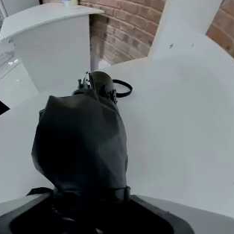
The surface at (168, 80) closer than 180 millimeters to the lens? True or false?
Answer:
False.
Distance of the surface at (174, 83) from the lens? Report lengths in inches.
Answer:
9.1 inches.
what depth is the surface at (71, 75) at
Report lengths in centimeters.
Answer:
86.5 centimeters.
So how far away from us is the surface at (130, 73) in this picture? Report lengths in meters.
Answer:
0.216 meters.
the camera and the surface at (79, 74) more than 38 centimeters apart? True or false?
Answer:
True.
